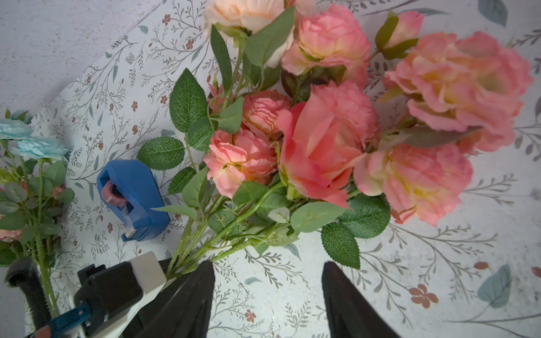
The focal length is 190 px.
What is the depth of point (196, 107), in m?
0.16
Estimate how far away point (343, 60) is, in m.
0.15
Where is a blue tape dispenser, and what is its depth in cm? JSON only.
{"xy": [126, 184], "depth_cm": 26.9}
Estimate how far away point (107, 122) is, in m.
0.37
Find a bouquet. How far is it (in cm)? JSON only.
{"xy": [303, 137], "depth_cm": 13.0}
